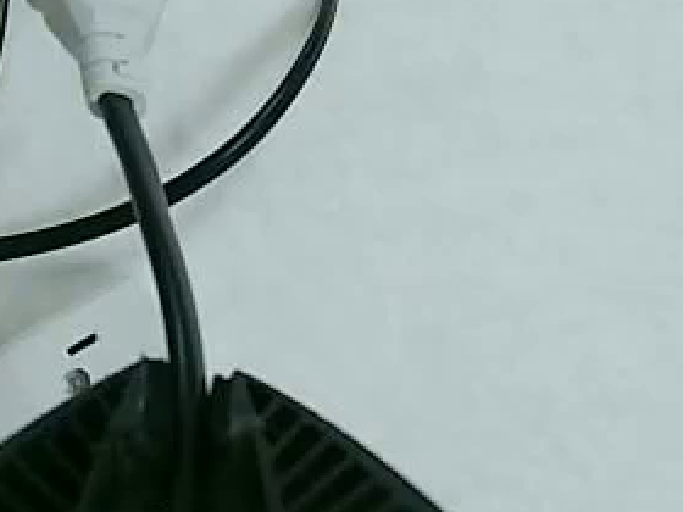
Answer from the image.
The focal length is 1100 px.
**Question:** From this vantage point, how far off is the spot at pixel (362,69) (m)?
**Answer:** 0.268

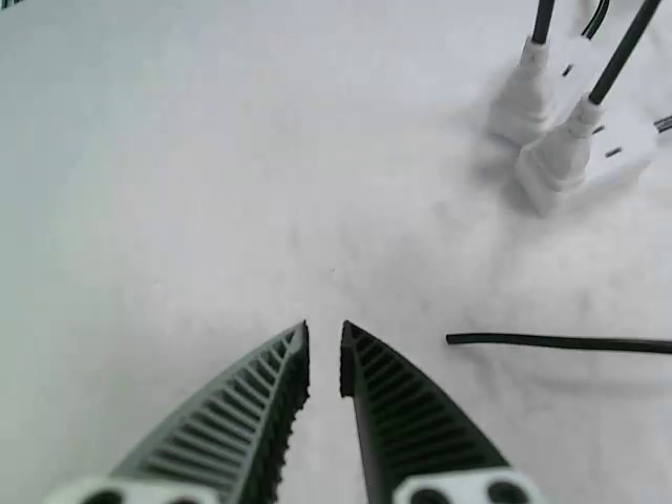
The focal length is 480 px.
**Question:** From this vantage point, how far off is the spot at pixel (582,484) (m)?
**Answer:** 0.165

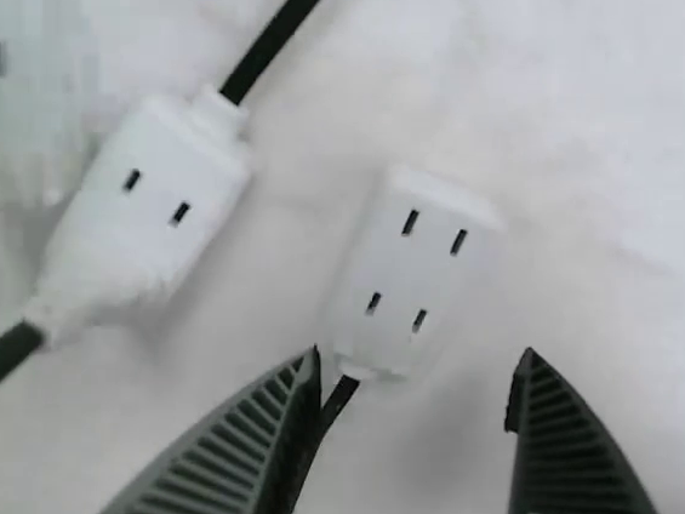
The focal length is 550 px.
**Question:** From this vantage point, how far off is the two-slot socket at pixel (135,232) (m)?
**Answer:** 0.129

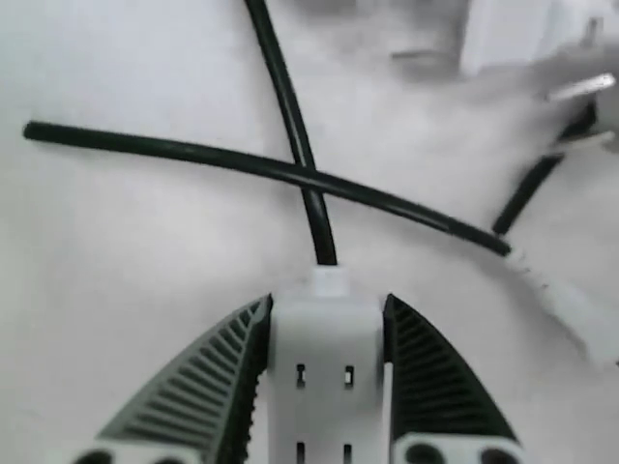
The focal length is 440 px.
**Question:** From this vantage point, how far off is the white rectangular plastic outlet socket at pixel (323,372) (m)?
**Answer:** 0.104

